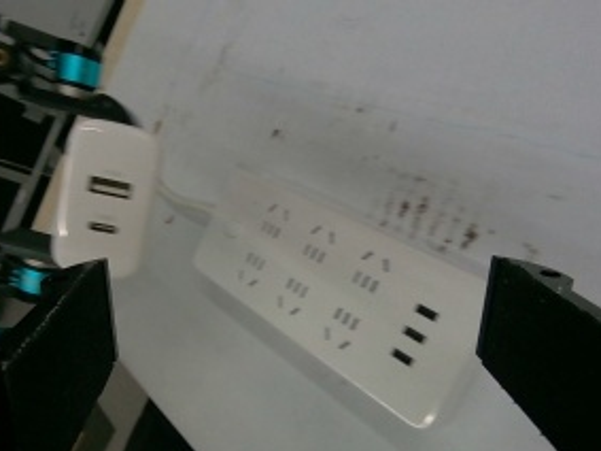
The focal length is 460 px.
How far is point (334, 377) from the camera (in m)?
0.308
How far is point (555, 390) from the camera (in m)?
0.080
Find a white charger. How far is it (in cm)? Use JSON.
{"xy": [109, 164], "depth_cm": 16.0}
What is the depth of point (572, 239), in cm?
24.0
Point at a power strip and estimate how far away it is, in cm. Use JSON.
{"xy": [379, 307], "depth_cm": 26.9}
